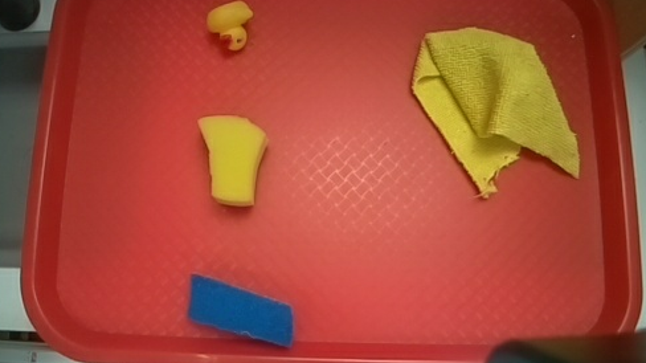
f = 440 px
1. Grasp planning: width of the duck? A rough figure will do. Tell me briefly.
Approximately 3 cm.
